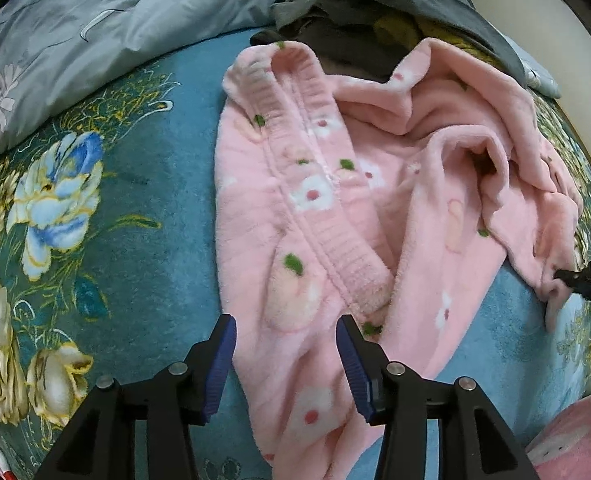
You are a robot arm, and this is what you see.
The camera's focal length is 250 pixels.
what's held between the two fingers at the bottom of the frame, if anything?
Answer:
nothing gripped between them
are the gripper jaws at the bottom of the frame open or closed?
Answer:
The jaws are open, with a clear gap between the two fingers.
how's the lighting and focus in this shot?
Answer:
The lighting is fairly even and the scene is clear enough to make out the fabric patterns.
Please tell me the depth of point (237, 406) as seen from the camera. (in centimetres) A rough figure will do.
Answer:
15 cm.
